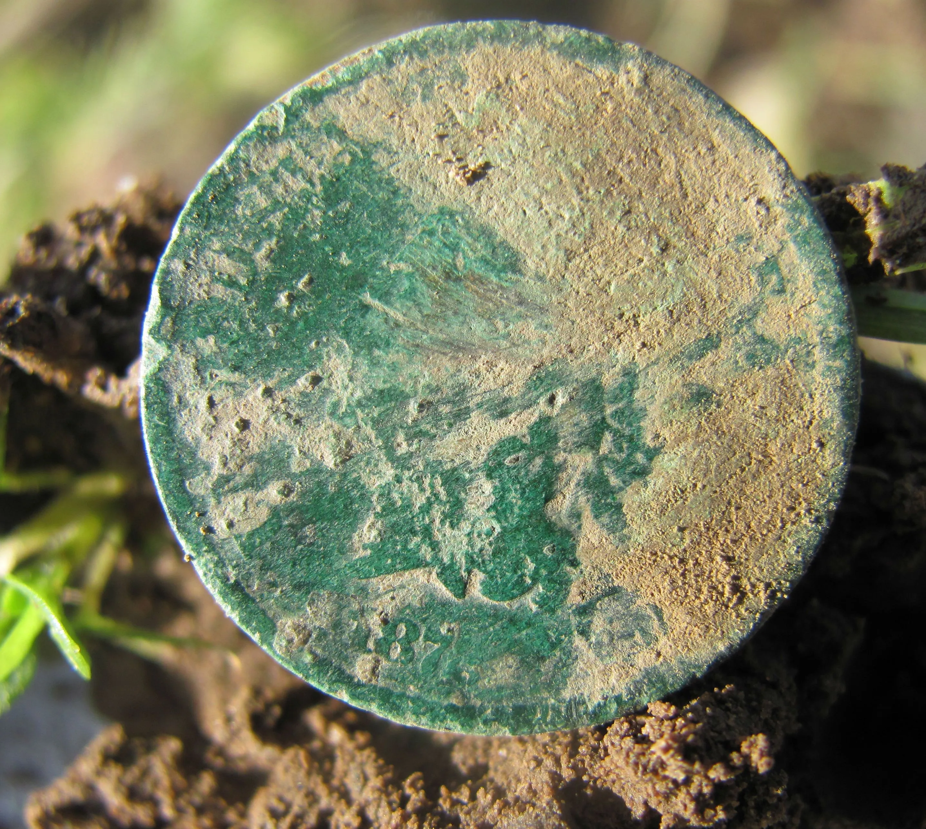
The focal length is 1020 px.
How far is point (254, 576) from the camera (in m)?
0.027
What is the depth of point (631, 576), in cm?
2.6
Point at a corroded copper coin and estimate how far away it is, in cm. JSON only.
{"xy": [499, 377], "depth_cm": 2.7}
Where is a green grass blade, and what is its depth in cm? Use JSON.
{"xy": [134, 632], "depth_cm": 3.2}
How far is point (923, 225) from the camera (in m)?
0.027
